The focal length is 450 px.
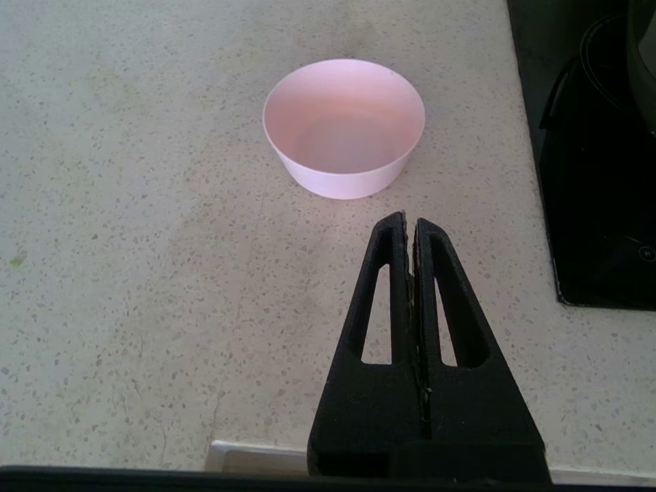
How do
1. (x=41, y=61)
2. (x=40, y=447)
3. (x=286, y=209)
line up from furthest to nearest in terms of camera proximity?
(x=41, y=61), (x=286, y=209), (x=40, y=447)

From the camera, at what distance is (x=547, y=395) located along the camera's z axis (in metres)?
0.27

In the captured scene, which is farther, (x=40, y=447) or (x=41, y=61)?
(x=41, y=61)

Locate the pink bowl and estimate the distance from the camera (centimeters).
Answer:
[344, 126], 38.7 centimeters

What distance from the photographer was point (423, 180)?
0.36m

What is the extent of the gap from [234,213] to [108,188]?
0.11m

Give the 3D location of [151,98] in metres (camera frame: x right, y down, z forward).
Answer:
(-0.165, -0.138, 0.431)

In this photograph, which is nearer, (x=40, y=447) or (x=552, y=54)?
(x=40, y=447)

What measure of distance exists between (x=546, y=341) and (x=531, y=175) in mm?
145

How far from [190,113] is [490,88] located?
285 millimetres

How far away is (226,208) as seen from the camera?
1.175ft

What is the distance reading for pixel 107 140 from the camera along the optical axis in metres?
0.41

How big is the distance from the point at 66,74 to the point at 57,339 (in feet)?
0.93

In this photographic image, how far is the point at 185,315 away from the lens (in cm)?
31.4

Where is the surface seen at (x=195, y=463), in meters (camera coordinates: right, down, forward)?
(-0.078, 0.128, 0.265)

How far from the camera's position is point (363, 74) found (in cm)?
37.4

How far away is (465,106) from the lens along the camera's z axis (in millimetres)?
409

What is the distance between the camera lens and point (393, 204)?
352mm
